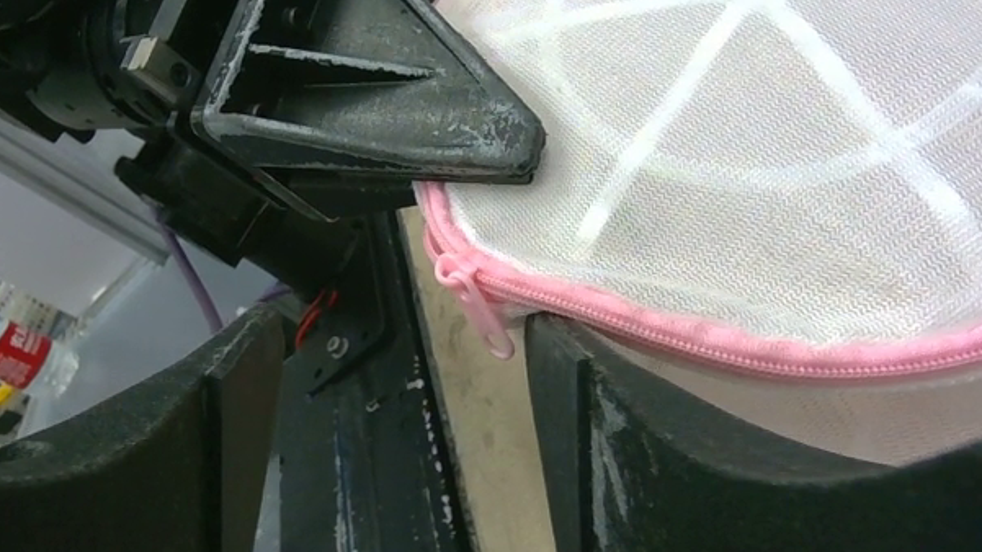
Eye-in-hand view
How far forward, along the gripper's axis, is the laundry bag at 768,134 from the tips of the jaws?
about 1.3 centimeters
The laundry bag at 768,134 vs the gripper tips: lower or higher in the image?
higher
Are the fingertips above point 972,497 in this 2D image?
yes
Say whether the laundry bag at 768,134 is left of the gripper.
no
